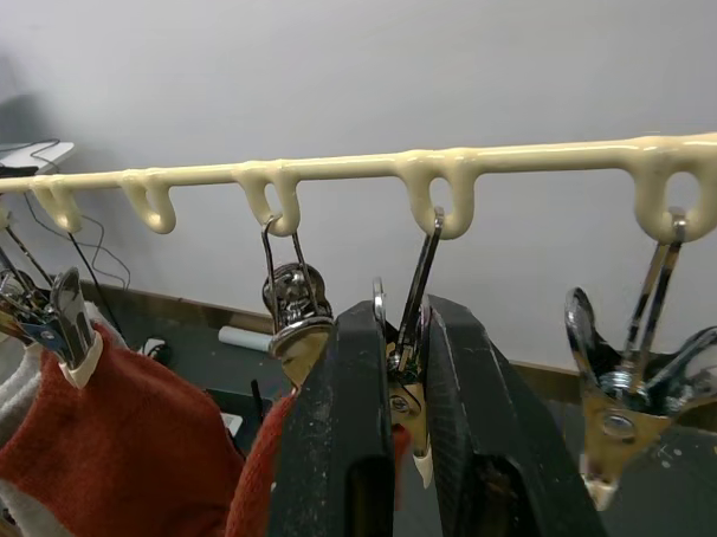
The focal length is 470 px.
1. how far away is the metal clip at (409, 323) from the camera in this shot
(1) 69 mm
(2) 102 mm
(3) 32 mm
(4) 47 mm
(2)
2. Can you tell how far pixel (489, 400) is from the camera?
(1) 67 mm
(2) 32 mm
(1)
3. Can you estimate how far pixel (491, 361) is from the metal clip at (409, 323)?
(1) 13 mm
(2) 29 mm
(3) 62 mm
(2)
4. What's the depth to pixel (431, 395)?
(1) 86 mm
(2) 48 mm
(1)
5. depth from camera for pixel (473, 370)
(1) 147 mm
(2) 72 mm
(2)
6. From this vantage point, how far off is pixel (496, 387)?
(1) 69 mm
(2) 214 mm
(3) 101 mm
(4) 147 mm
(1)
